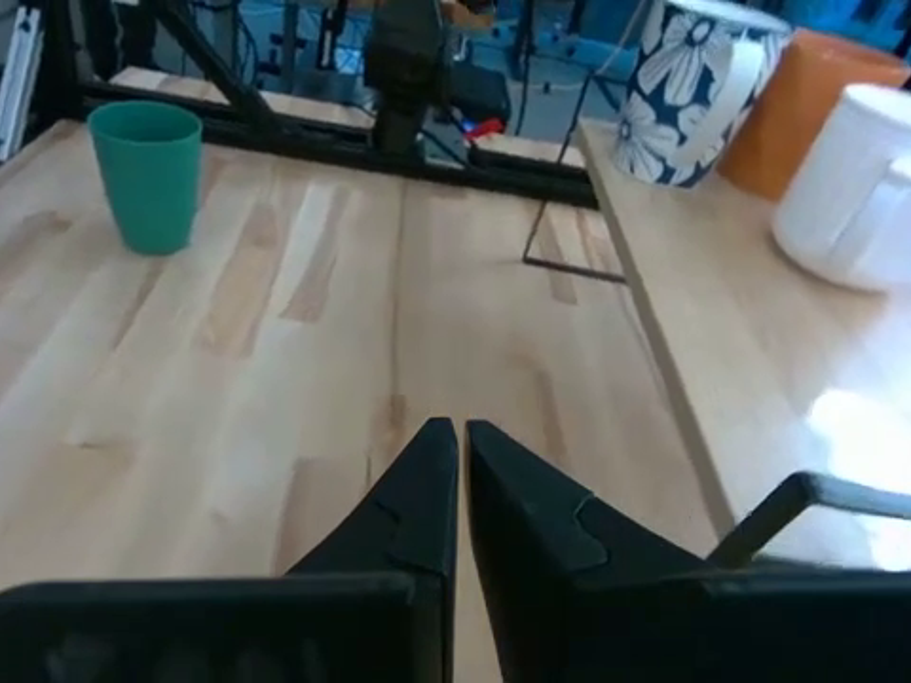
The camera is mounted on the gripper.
Check the length of the dark green cup. [centimeters] Format: JSON
Answer: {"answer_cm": 11.8}
Compute the depth of the orange mug at (828, 63) in camera coordinates. [centimeters] Format: JSON
Answer: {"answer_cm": 37.6}
Estimate depth: the dark green cup. [centimeters] Format: JSON
Answer: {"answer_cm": 43.8}
